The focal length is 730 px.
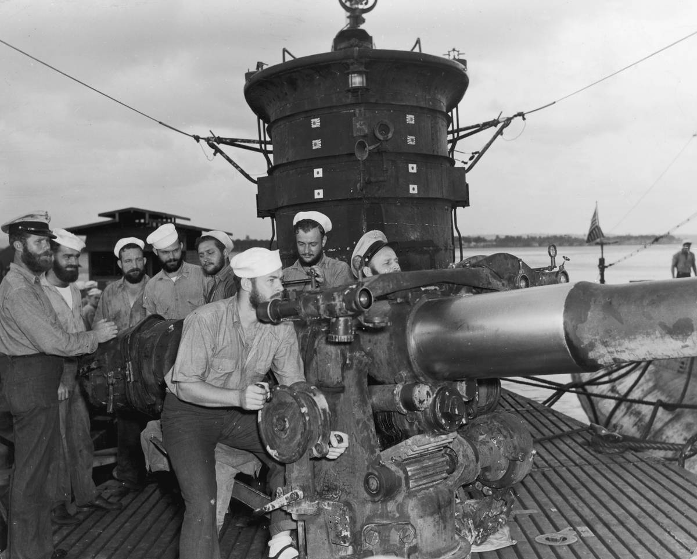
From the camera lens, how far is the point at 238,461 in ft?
12.0

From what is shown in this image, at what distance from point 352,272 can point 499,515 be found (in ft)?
5.55

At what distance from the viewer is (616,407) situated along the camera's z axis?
794 cm

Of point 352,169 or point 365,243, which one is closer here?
point 365,243

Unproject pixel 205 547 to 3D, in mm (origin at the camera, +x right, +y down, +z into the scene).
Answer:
(-608, 1136, 3084)

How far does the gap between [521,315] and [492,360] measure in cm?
22

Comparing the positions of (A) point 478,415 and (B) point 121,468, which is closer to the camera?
(A) point 478,415

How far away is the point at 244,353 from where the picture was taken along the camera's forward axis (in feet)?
11.1

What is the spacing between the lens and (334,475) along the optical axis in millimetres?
3076

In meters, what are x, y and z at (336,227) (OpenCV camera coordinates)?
(-0.14, -0.60, 8.37)

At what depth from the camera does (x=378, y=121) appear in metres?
8.21

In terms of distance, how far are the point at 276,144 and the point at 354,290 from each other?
6664 mm

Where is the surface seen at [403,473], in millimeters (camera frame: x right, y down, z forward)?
(227, 793, 2973)

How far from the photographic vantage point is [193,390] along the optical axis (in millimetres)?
3133

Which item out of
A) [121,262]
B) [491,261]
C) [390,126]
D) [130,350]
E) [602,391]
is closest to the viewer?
[491,261]

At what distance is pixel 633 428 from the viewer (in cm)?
1001

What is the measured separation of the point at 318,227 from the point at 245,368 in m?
1.62

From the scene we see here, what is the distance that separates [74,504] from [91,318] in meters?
6.44

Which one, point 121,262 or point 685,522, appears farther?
point 121,262

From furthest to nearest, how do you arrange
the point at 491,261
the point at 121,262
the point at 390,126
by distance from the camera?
the point at 390,126 → the point at 121,262 → the point at 491,261

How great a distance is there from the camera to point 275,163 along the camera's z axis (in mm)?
9031

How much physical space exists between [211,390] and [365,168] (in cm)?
547

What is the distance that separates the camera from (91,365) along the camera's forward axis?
4.80 metres
